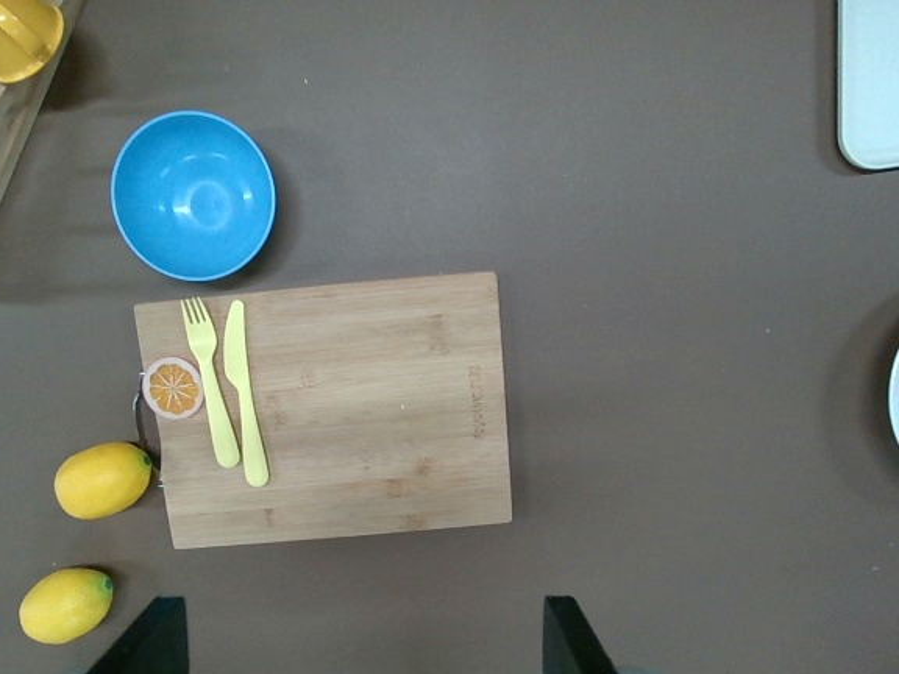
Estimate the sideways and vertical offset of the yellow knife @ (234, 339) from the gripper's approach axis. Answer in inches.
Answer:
Move 5.7 in to the left and 2.6 in up.
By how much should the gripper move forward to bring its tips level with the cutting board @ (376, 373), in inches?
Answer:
Around 15.6 in to go.
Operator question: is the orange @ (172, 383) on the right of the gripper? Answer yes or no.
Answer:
No.
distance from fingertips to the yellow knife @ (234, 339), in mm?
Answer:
424 mm.
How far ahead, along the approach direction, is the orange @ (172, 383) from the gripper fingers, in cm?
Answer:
Something like 39.6 cm.
